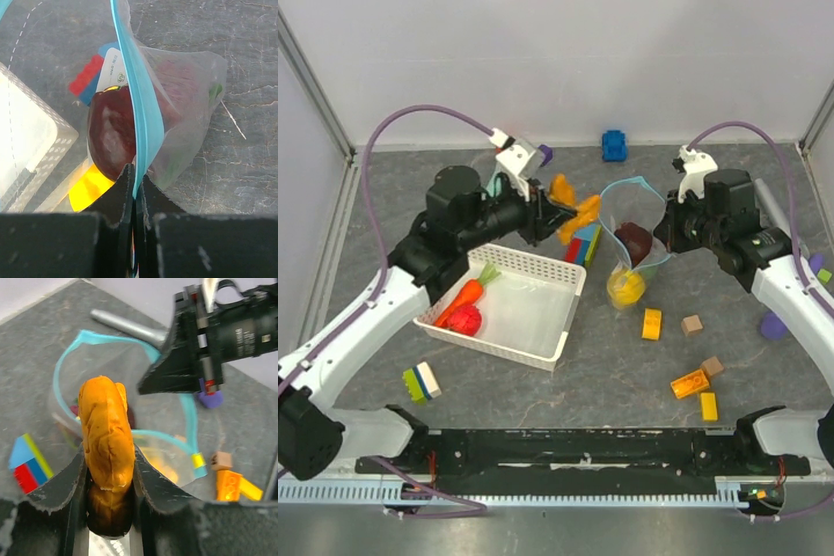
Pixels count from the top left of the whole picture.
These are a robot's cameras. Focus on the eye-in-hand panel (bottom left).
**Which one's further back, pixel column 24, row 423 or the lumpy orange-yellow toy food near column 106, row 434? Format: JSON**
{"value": "pixel column 24, row 423"}

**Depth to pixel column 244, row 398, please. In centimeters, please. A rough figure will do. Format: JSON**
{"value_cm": 67}

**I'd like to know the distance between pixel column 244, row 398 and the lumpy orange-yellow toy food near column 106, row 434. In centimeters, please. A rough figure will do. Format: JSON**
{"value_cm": 64}

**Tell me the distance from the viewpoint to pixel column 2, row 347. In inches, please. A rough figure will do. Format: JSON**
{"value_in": 21}

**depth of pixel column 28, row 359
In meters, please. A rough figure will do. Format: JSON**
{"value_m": 0.54}

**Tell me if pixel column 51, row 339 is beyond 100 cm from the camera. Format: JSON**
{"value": false}

